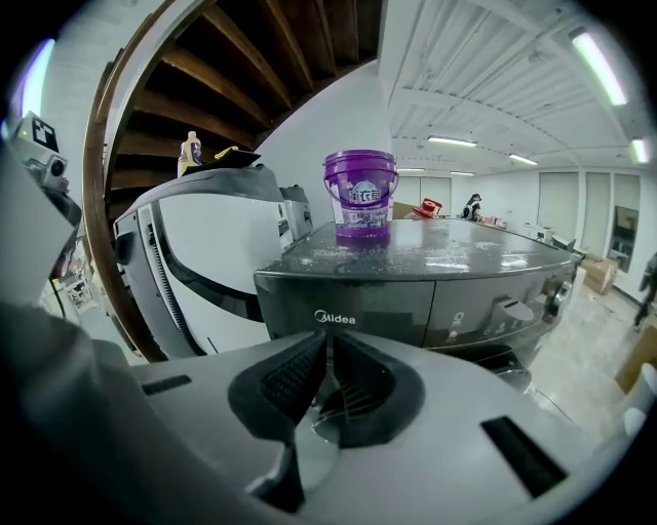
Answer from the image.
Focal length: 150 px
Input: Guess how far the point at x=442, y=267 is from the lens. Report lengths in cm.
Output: around 15.0 cm
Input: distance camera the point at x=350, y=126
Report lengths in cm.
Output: around 129.9 cm
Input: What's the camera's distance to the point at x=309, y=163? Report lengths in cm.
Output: around 143.1 cm
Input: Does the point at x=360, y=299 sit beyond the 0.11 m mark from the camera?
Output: yes
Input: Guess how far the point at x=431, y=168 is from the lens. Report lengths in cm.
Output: around 494.4 cm
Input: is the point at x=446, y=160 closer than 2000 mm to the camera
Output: no
